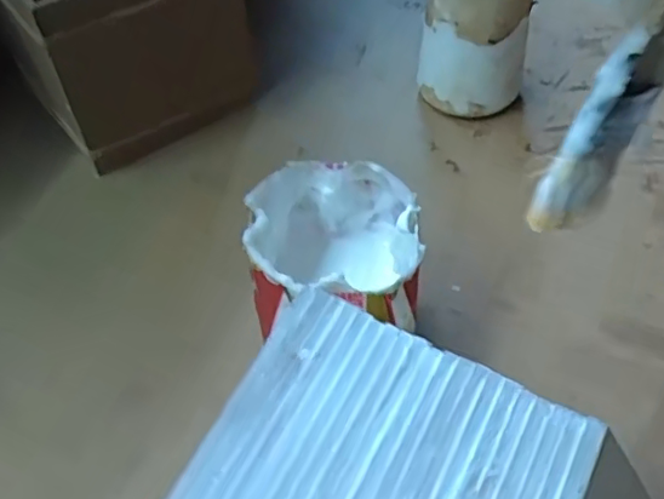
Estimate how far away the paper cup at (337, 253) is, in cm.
29.3
